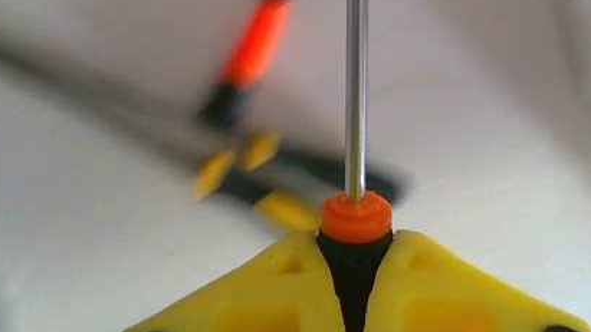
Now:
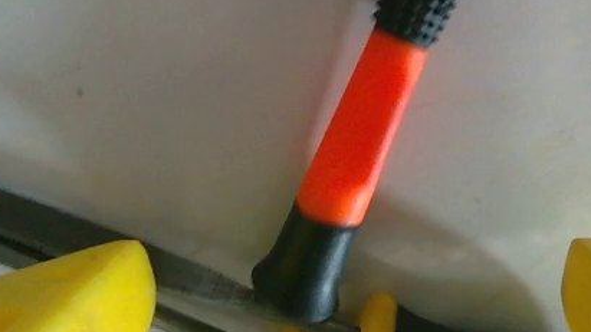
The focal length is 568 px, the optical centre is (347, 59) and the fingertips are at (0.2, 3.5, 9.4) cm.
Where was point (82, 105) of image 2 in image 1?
[112, 19]
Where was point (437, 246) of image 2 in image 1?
[294, 107]
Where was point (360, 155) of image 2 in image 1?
[256, 53]
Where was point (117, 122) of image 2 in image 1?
[129, 31]
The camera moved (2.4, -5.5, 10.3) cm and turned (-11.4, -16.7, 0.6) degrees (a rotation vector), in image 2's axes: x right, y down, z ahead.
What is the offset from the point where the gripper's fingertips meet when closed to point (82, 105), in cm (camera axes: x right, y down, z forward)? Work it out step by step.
Same point in image 1: (112, 19)
Lens distortion: small
Corrected for the turn = (112, 19) rotated by (11.4, 16.7, -0.6) degrees = (285, -90)
Disparity in x = 285 - 82 = 203 px
Pixels from centre = 285 - 347 = -62 px
Depth = (focal length × move right - pixels from centre × move ahead) / disparity = (568 × 2.4 - (-62) × 10.3) / 203 = (1363.2 - (-638.6)) / 203 = 2001.8 / 203 = 9.9 cm
Right of the camera = (x - centre x) × depth / focal length = (82 - 347) × 9.9 / 568 = -4.6 cm
Down from the camera = (y - centre y) × depth / focal length = (105 - 59) × 9.9 / 568 = 0.8 cm
Offset = (right, down, depth) - fingertips = (-4.6, 0.8, 9.9) - (0.2, 3.5, 9.4) = (-4.8, -2.7, 0.5) cm
Between the fingers? no
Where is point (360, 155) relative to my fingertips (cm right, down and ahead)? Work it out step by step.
Same point in image 1: (256, 53)
Lens distortion: small
Corrected for the turn = (256, 53) rotated by (11.4, 16.7, -0.6) degrees = (422, -62)
Disparity in y = -62 - 155 = -217 px
Pixels from centre = -62 - 59 = -121 px
Depth = (focal length × move down - pixels from centre × move ahead) / disparity = (568 × (-5.5) - (-121) × 10.3) / (-217) = (-3124 - (-1246.3)) / (-217) = -1877.7 / (-217) = 8.7 cm
Right of the camera = (x - centre x) × depth / focal length = (360 - 347) × 8.7 / 568 = 0.2 cm
Down from the camera = (y - centre y) × depth / focal length = (155 - 59) × 8.7 / 568 = 1.5 cm
Offset = (right, down, depth) - fingertips = (0.2, 1.5, 8.7) - (0.2, 3.5, 9.4) = (0.0, -2.0, -0.7) cm
Between the fingers? no
